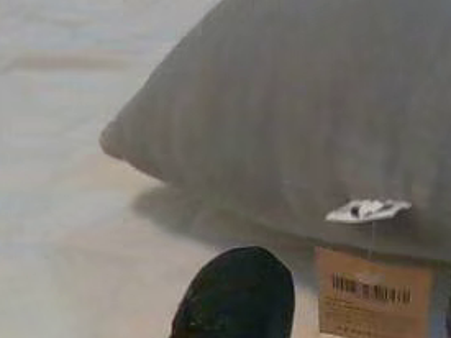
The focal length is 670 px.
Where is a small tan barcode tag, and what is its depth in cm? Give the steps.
Position in the image: (376, 297)
Edges: (318, 290), (428, 309)
Apparent size = √((428 − 318)² + (309 − 290)²) = 112 px
Actual size ≈ 4.4 cm
Depth = focal length × actual size ÷ apparent size = 670 × 4.4 ÷ 112 = 26.3 cm
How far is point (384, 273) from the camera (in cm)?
24.8
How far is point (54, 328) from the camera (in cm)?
34.0
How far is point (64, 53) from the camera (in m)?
0.541
